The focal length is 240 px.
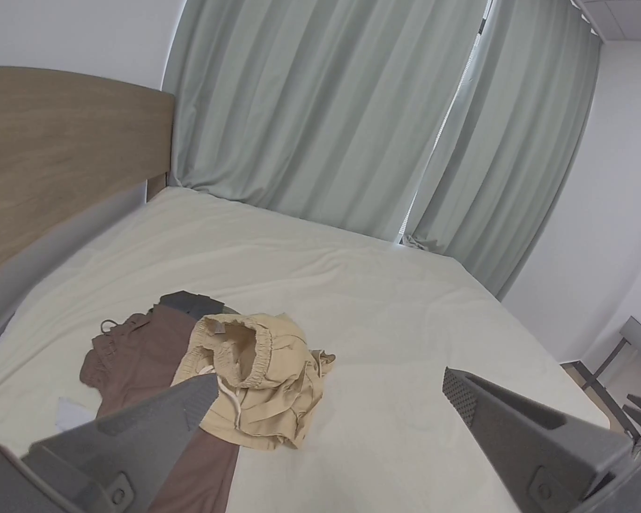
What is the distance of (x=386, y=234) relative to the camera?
153.4 cm

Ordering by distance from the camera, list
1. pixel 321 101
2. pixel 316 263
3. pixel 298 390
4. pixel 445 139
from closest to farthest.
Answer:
pixel 298 390, pixel 316 263, pixel 321 101, pixel 445 139

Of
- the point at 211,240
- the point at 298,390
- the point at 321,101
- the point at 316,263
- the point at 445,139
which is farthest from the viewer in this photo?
the point at 445,139

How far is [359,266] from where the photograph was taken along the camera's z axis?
1.05 meters

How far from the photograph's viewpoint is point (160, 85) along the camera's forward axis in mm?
893

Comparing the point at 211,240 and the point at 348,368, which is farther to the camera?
the point at 211,240

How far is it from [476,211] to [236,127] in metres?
1.66

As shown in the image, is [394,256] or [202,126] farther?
[394,256]

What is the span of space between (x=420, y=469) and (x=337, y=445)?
0.17 meters

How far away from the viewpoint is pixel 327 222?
4.758ft

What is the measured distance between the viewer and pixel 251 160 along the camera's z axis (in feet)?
3.93

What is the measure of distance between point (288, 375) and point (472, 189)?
163.6 cm

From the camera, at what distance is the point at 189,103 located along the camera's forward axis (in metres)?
0.99

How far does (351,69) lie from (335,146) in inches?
16.23

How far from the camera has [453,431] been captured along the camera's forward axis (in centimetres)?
43.6

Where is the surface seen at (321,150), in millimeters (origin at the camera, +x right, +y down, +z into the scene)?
(4, -566, 1227)

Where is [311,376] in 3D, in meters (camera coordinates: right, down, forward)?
(-0.018, 0.225, 0.428)

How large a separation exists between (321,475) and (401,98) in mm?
1524

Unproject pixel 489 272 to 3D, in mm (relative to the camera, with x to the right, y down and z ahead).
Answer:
(1427, 137, 1786)

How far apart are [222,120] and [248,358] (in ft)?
3.79

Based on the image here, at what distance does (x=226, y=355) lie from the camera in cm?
38.9

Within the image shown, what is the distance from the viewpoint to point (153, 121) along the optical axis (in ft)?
2.72

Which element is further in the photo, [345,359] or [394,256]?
[394,256]
